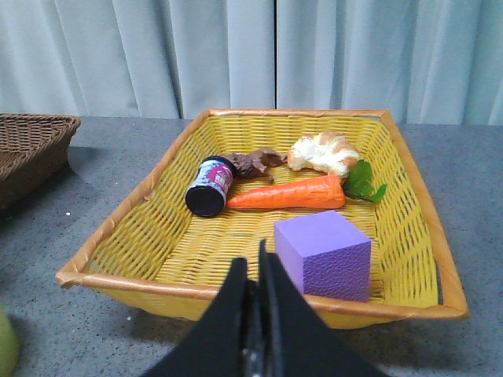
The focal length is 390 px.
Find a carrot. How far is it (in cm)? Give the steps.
Location: (320, 192)
Opposite edges: (247, 192), (343, 192)
Apparent size = 343 − 247 = 96 px
Real size ≈ 11.4 cm
Depth = focal length × real size / apparent size = 390 × 11.4 / 96 = 46.3 cm
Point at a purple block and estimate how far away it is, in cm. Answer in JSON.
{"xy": [322, 250], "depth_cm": 29.2}
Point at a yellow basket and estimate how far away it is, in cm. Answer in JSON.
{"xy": [159, 258], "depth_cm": 38.9}
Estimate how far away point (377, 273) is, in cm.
36.6
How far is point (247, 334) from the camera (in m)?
0.083
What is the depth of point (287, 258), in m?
0.319
